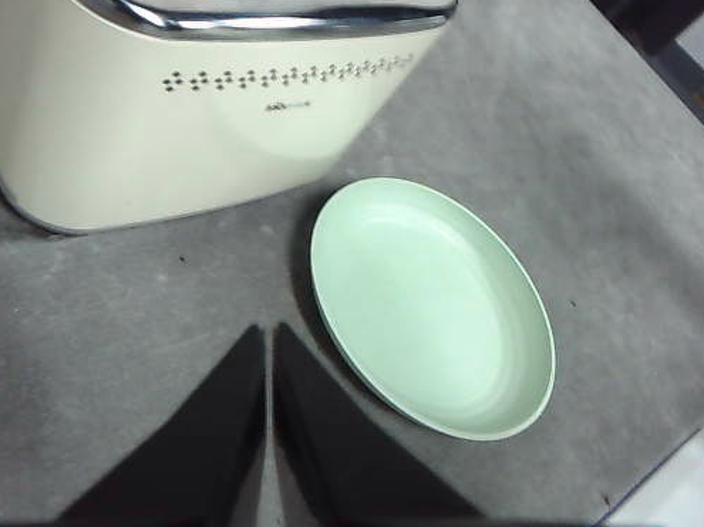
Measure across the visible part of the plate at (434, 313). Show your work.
Physical span ~ 20.3 cm
Opposite edges: (326, 204), (538, 416)
Apparent span = sqrt((538 - 326)**2 + (416 - 204)**2) = 300 px
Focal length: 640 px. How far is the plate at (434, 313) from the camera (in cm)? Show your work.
Depth = focal length * physical span / apparent span = 640 * 20.3 / 300 = 43.3 cm
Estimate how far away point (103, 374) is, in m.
0.351
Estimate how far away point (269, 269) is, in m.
0.442
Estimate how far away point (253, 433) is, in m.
0.102
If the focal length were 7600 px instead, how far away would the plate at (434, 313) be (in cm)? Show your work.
Depth = focal length * physical span / apparent span = 7600 * 20.3 / 300 = 514.3 cm
